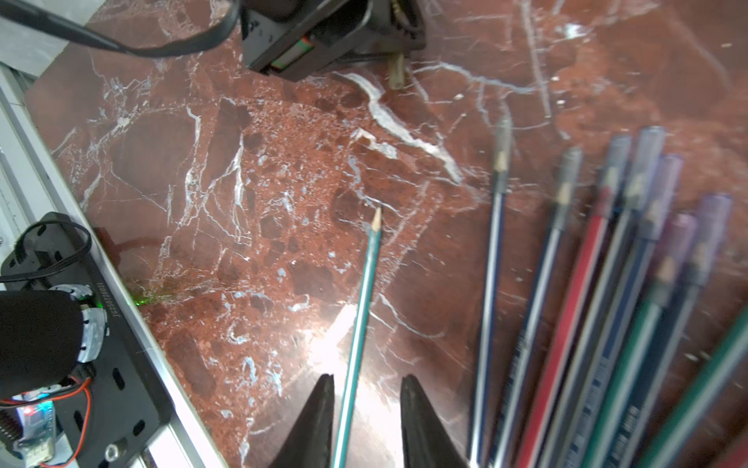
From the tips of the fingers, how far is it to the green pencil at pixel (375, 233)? Around 9 centimetres, I'd say.
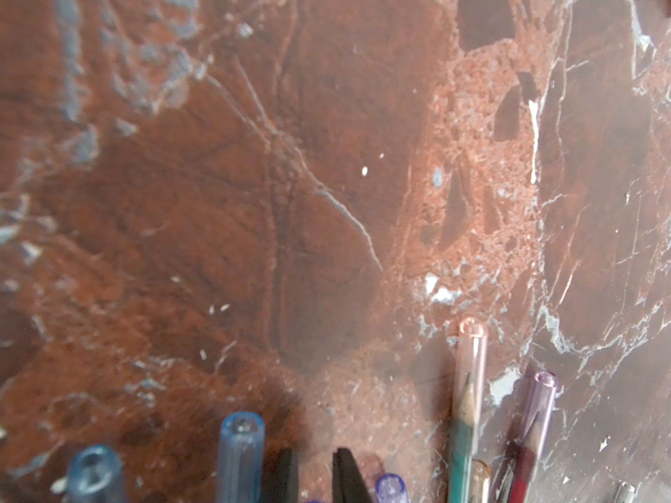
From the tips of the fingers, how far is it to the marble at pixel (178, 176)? Around 8 centimetres, I'd say.
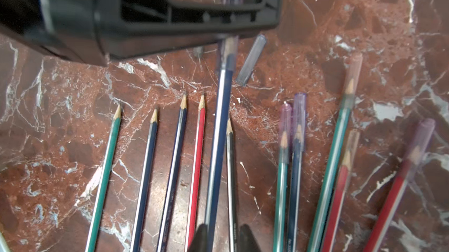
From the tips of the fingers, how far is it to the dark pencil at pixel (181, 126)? Around 10 centimetres, I'd say.
